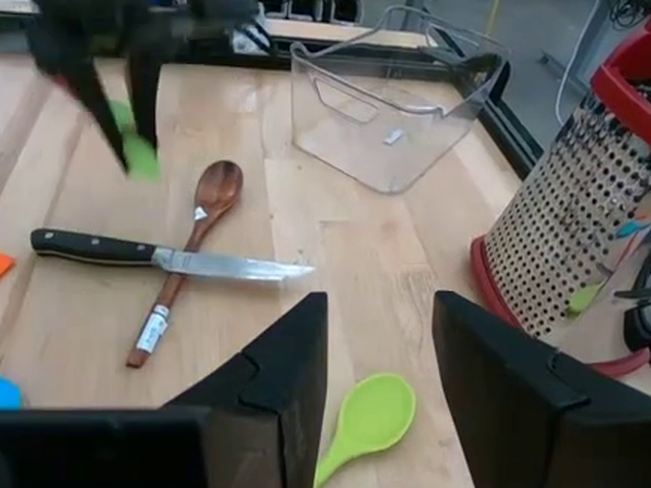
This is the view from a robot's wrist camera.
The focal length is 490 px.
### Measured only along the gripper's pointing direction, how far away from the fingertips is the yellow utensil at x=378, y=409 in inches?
6.5 inches

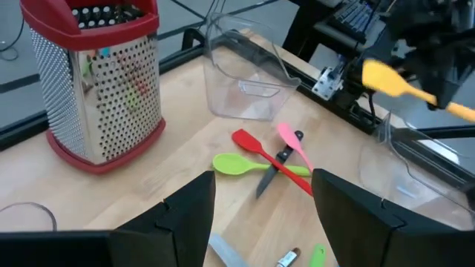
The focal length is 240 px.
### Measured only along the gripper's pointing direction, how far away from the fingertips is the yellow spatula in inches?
8.4 inches

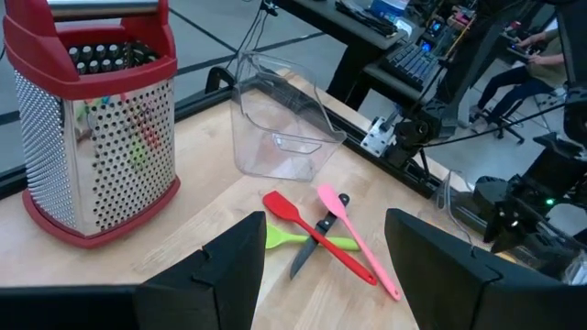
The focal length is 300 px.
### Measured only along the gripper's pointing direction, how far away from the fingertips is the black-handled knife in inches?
12.0 inches

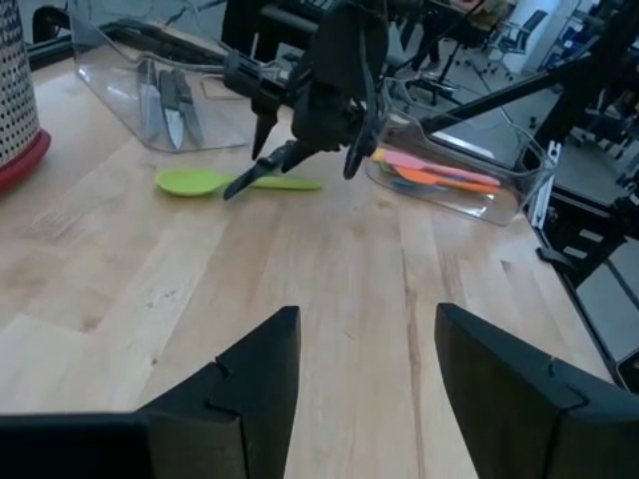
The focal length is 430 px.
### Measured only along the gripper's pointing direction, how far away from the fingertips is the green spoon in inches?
13.1 inches

